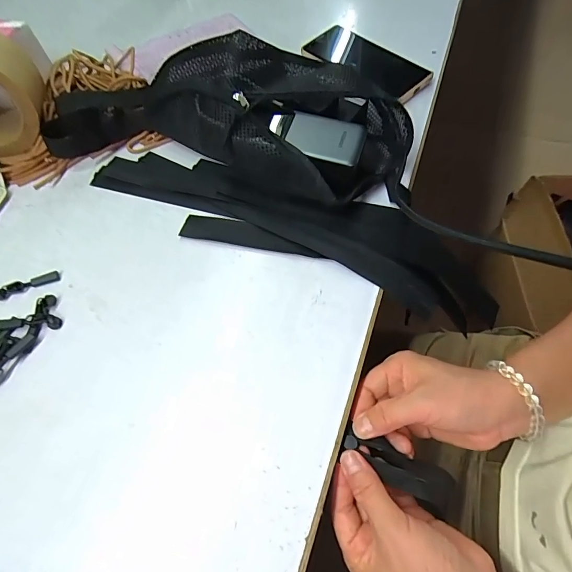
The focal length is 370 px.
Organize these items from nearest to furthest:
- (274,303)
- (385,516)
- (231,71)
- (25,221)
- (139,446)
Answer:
(385,516)
(139,446)
(274,303)
(25,221)
(231,71)

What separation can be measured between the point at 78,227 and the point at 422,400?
359mm

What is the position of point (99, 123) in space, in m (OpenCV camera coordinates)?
(-0.204, -0.178, 0.407)

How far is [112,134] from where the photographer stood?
41.8 centimetres

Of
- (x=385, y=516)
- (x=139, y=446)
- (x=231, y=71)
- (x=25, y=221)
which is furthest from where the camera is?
(x=231, y=71)

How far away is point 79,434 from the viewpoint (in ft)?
0.953

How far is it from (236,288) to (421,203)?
6.180ft

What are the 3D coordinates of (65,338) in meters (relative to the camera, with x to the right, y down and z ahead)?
(-0.191, 0.045, 0.322)

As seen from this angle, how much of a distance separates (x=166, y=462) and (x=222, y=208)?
0.773 feet

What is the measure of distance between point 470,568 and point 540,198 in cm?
85.6

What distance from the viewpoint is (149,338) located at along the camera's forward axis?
324mm

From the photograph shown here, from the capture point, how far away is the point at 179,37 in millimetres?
518

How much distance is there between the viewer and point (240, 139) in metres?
0.360

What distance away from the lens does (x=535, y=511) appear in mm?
260

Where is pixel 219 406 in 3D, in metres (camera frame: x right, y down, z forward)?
(-0.053, 0.097, 0.299)

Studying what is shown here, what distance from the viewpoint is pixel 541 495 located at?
10.22 inches

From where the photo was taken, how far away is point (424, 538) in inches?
9.38

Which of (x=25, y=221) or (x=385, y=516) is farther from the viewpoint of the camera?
(x=25, y=221)

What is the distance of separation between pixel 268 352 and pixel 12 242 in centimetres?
28.0

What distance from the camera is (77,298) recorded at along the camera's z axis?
34.0cm

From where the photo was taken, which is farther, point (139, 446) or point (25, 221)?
point (25, 221)

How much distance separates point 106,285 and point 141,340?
6.9 cm
